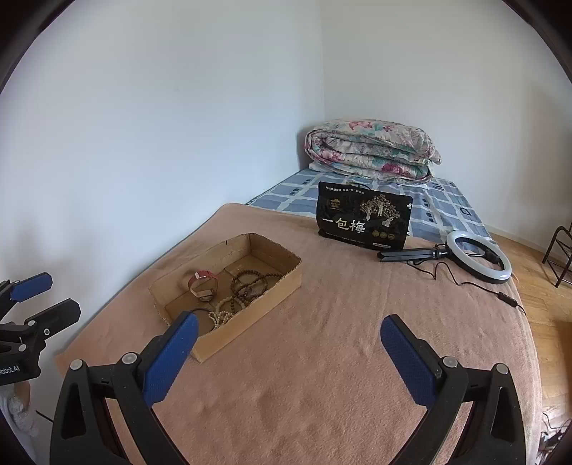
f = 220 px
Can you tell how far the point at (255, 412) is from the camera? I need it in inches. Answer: 9.2
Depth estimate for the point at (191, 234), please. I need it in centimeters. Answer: 63.2
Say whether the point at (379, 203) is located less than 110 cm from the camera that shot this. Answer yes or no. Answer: yes
